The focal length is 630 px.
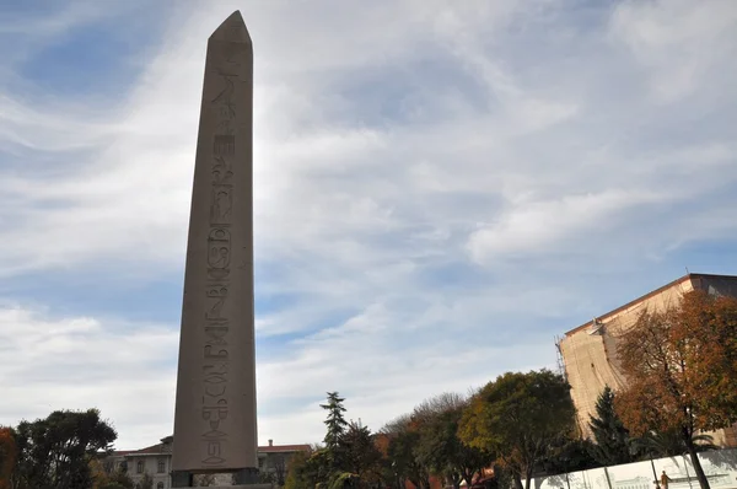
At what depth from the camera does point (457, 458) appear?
39.6 m

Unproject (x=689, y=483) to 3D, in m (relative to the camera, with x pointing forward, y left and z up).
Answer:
(25.33, -12.93, -9.62)

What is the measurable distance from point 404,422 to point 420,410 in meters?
2.45

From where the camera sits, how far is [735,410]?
2098 centimetres

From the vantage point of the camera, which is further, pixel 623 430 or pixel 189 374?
pixel 623 430

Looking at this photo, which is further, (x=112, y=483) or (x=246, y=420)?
(x=112, y=483)

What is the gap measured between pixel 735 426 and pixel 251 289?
34.0 meters

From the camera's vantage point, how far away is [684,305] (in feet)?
76.7

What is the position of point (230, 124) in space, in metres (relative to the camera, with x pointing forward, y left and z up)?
(10.36, 2.28, 1.97)

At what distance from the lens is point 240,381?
8422 mm

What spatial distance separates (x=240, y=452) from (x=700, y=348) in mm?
19017

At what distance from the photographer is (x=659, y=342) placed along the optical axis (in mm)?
23625

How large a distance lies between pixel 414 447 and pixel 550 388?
567 inches

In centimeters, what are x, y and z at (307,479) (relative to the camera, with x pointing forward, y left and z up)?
(3997, 386, -1494)

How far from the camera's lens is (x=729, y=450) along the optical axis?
79.4ft

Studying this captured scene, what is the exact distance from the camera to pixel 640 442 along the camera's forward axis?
32156 millimetres

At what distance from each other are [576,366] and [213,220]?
150 feet

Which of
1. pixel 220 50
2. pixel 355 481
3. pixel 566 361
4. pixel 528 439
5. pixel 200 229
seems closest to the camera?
pixel 200 229

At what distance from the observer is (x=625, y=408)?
928 inches

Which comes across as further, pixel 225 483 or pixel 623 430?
pixel 623 430

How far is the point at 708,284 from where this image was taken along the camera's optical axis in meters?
38.2

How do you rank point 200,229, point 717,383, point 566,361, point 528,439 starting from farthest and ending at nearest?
point 566,361, point 528,439, point 717,383, point 200,229

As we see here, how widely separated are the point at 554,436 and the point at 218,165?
103ft
